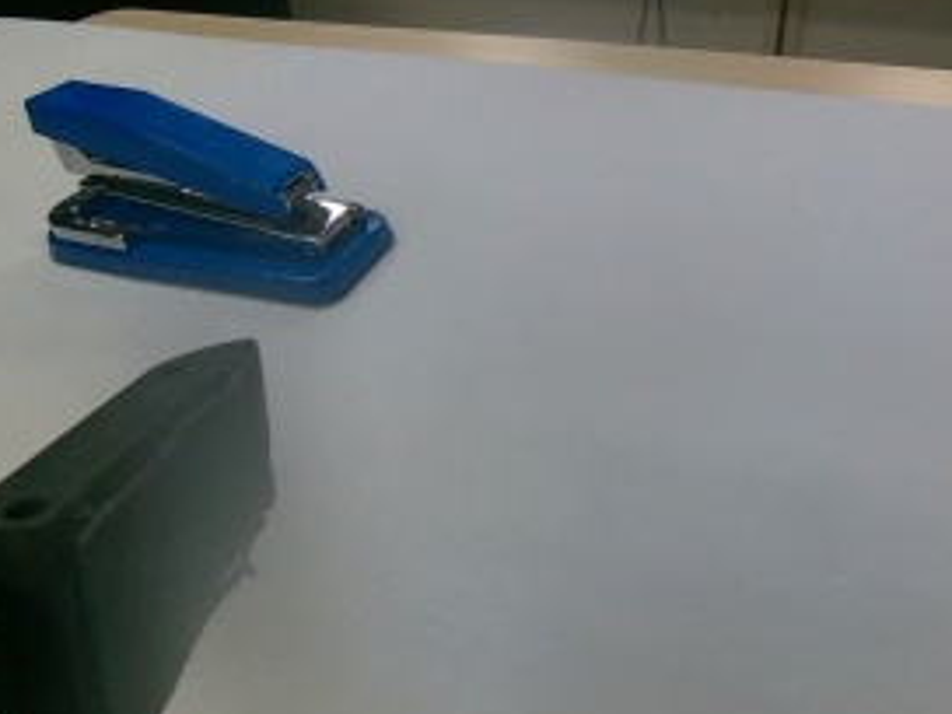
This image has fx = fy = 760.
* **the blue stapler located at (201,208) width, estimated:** 5.8 cm
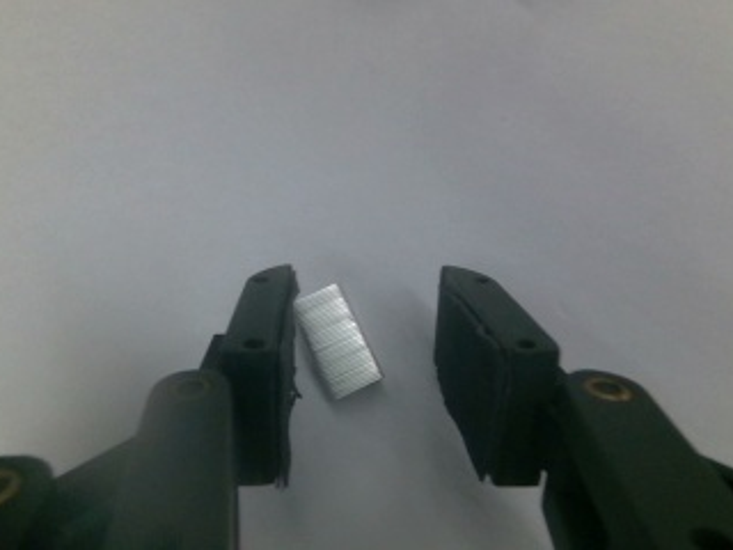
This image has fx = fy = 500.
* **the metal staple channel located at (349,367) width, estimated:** 1.2 cm
